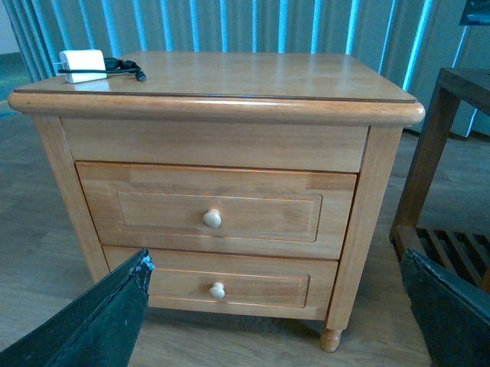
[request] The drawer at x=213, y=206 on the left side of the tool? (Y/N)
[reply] Y.
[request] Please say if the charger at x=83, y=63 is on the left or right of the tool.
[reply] Left, that's it.
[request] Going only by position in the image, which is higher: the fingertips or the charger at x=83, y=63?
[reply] The charger at x=83, y=63 is higher in the image.
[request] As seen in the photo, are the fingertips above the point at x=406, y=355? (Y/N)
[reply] Y.
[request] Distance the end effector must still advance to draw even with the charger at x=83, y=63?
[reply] Still 33.3 cm.
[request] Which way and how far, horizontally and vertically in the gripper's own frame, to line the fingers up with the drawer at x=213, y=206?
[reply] The gripper should go 5.2 cm to the left and 16.4 cm down.
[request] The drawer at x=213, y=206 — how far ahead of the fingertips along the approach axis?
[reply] It's 27.4 cm.
